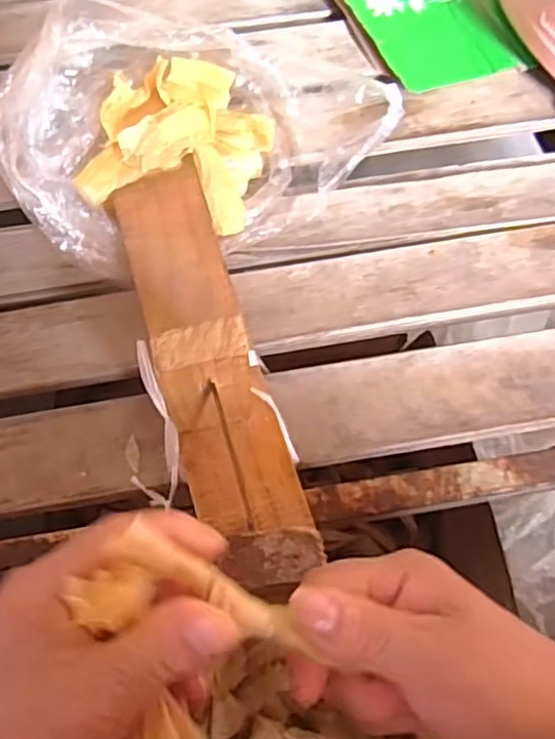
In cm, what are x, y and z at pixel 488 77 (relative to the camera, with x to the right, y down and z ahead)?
(16.0, -22.8, 52.6)

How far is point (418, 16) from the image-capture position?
532mm

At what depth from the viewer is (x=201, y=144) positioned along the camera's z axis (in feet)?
1.442

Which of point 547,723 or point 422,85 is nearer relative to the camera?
point 547,723

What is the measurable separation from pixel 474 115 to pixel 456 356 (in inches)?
8.05

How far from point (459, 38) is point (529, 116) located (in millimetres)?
84

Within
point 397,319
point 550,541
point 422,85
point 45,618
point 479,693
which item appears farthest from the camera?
point 550,541

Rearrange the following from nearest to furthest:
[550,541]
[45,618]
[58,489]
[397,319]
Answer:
1. [45,618]
2. [58,489]
3. [397,319]
4. [550,541]

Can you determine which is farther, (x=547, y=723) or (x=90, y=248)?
(x=90, y=248)

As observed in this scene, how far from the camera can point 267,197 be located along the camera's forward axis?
45.0 centimetres

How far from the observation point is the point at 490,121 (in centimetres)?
52.0

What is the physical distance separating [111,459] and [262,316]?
0.433 ft

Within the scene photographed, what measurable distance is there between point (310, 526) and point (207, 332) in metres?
0.129

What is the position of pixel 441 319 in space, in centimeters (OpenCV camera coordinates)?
(10.1, -3.4, 44.3)

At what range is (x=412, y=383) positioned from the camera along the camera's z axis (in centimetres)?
42.9

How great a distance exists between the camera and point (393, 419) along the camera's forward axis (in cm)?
42.0

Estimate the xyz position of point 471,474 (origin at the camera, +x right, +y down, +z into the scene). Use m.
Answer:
(0.109, 0.058, 0.413)

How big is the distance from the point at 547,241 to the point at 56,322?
13.14 inches

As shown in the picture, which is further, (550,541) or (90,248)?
(550,541)

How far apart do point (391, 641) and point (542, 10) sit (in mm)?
452

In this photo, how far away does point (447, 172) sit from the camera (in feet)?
1.597

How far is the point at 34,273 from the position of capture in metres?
0.428

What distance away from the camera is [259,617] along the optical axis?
0.833 ft
